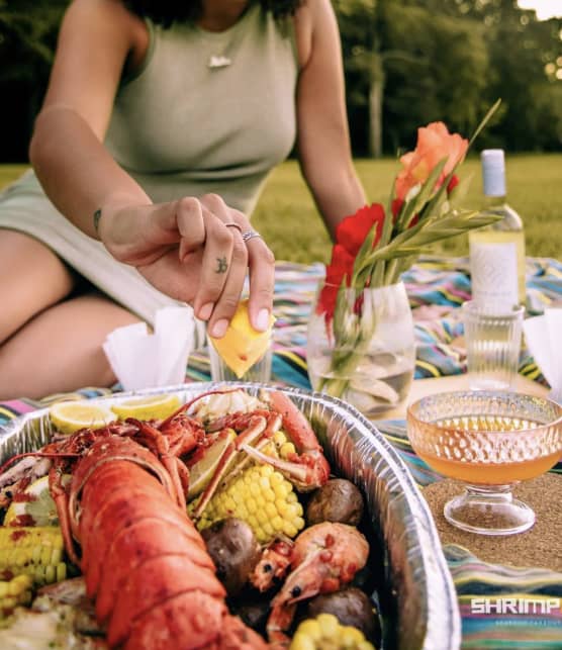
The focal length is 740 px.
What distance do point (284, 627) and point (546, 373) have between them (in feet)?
2.28

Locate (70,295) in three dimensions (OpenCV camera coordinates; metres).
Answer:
(-0.51, -0.07, 1.78)

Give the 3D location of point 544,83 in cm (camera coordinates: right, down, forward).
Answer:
(407, -374, 1148)

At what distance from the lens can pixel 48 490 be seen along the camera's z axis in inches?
30.7

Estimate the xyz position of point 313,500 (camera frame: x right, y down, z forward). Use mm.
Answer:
(34, 182, 768)

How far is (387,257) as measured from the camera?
1.05 meters

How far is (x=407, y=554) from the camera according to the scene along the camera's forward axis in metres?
0.58

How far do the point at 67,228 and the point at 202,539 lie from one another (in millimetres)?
1222

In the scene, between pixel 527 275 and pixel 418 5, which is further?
pixel 418 5

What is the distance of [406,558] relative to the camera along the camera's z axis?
22.9 inches

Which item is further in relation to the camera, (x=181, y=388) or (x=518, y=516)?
(x=181, y=388)

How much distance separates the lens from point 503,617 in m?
0.66

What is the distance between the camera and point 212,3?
181cm

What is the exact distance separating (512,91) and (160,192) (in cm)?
1152

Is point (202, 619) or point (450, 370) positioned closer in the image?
point (202, 619)

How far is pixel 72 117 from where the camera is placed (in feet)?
4.74

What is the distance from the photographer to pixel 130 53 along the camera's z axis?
5.74 feet

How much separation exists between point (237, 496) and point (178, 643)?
24cm

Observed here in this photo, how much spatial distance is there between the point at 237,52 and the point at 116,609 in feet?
5.30

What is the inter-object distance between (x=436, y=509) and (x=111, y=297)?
1.02m

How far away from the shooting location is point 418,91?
44.8 ft

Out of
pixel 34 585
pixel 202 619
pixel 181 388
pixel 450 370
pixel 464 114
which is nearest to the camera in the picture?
pixel 202 619

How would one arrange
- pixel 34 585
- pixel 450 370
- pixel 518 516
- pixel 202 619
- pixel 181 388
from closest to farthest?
1. pixel 202 619
2. pixel 34 585
3. pixel 518 516
4. pixel 181 388
5. pixel 450 370
